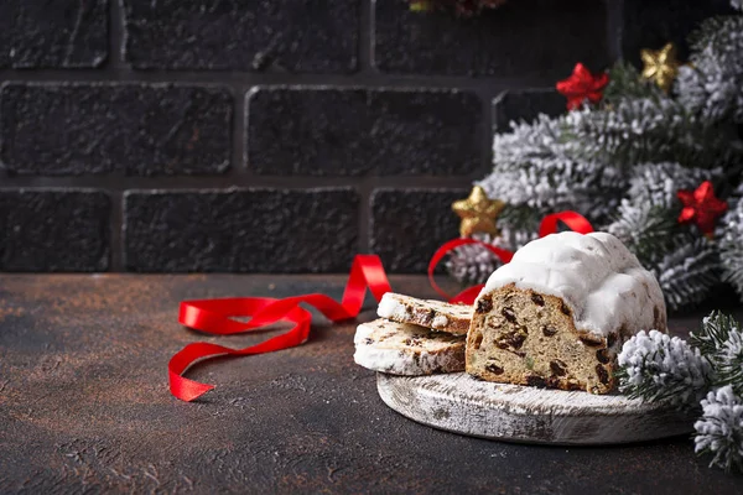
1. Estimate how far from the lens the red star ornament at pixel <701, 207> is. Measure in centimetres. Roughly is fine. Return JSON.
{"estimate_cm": 122}
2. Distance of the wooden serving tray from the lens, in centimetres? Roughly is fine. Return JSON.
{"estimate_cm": 87}
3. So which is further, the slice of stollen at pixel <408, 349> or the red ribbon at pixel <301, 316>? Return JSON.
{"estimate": "red ribbon"}
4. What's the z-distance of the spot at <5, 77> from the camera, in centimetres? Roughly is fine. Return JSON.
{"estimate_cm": 143}
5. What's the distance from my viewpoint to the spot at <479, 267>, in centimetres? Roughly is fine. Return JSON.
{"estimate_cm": 135}
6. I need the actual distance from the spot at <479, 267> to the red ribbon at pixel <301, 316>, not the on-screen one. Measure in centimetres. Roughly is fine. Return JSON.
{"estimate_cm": 26}
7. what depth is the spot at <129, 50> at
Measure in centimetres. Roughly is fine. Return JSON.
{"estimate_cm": 144}
